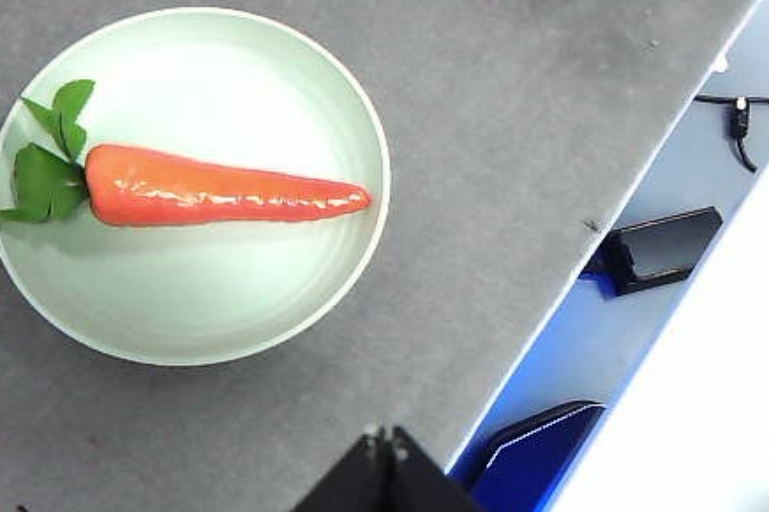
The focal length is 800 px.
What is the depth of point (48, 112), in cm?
41.9
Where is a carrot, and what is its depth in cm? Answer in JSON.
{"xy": [223, 189], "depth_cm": 41.0}
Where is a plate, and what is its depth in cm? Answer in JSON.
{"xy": [223, 293], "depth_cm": 41.4}
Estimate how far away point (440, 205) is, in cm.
44.0
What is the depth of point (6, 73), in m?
0.450
